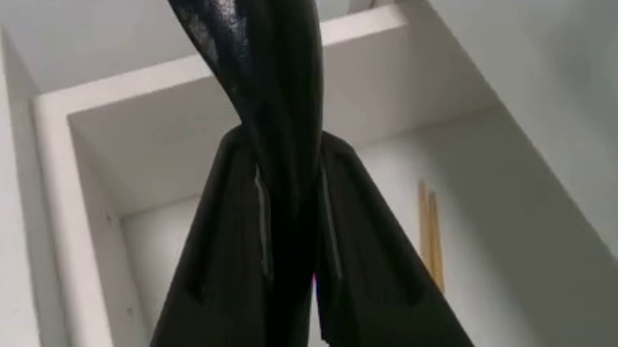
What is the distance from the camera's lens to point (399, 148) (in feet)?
1.494

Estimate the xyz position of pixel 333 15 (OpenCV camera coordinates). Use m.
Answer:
(0.016, -0.111, 0.372)

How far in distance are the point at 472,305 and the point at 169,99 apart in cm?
25.9

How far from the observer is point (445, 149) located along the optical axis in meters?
0.458

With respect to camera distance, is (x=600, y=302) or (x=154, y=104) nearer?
(x=154, y=104)

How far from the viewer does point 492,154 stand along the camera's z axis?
0.462 m

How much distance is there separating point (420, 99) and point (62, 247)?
27.6 centimetres

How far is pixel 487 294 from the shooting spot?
40.2cm

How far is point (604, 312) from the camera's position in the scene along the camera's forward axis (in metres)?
0.399

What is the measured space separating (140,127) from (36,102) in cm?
5.9

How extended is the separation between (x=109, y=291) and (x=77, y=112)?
3.85 inches

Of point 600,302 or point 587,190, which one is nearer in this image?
point 587,190

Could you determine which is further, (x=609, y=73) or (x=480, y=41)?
(x=480, y=41)

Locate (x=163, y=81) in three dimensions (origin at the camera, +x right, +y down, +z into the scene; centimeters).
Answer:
(-8.0, -5.0, 28.4)

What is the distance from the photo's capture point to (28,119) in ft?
0.892

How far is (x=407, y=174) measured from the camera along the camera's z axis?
0.447 metres

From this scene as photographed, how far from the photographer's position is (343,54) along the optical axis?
1.072 ft

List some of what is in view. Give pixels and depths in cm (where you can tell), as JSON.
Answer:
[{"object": "black spoon", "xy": [248, 13]}, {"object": "open white drawer", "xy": [2, 271], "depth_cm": 21.1}]
